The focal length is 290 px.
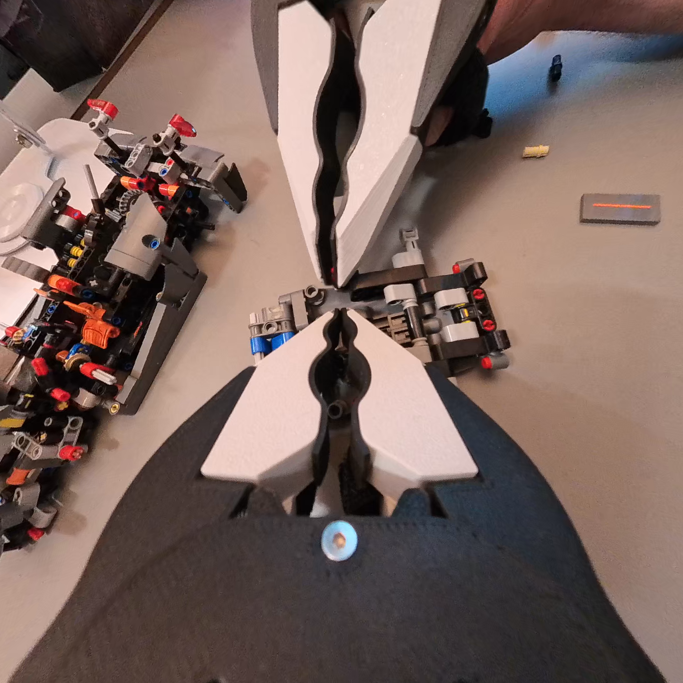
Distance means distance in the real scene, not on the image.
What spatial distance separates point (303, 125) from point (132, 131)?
270 millimetres

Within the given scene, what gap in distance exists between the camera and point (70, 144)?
0.286 metres

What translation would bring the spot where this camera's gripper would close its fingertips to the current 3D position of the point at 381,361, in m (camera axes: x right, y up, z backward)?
(0.013, -0.022, 0.054)

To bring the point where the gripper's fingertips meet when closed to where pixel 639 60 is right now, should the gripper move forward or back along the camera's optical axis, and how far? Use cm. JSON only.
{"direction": "forward", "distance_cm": 1.9}

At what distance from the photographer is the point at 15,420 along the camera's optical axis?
5.80 inches

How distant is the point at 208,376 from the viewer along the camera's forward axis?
177 millimetres

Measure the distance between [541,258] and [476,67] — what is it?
0.300 feet

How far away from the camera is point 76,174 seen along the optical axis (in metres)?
0.269

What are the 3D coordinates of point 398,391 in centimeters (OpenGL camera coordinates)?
(1.7, -1.5, -8.5)

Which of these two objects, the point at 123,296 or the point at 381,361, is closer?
the point at 381,361

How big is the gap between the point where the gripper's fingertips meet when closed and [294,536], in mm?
114

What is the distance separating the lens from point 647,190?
14.8 centimetres

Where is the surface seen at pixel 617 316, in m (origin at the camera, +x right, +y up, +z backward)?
(0.130, 0.012, -0.135)

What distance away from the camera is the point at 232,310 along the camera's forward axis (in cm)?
18.8

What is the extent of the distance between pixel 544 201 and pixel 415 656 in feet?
0.653

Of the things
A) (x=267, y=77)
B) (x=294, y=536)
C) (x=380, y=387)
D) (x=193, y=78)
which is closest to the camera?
(x=294, y=536)

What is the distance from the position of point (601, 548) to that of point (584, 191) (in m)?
0.171

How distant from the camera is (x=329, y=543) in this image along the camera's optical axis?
0.051 meters

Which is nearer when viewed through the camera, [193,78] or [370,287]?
[370,287]

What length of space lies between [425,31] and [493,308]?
0.371 ft

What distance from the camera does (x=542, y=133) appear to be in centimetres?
17.2

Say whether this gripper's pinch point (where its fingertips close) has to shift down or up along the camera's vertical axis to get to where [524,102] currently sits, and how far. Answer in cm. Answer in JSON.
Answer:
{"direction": "up", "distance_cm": 13.6}

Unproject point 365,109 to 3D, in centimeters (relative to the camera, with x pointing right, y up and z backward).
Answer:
(0.9, 8.5, -10.5)

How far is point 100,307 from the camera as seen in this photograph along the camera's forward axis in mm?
195

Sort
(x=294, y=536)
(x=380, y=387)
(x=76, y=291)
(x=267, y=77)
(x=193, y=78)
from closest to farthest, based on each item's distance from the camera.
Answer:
(x=294, y=536)
(x=380, y=387)
(x=267, y=77)
(x=76, y=291)
(x=193, y=78)

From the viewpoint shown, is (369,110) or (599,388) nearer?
(369,110)

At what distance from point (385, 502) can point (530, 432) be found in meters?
0.073
